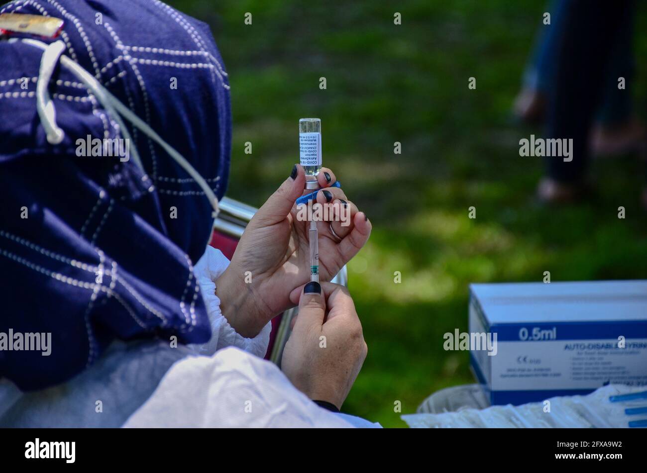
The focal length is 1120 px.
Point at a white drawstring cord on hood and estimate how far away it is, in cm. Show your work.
Location: (110, 108)
Opposite edges: (21, 40), (217, 199)
Size in the image = √((217 - 21)² + (199 - 40)²) = 252 px
True size ≈ 17.0 cm
Depth = focal length · true size / size in the image = 1120 · 17.0 / 252 = 75.6 cm
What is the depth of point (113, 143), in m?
0.76
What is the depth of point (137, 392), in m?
0.77
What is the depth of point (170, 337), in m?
0.79
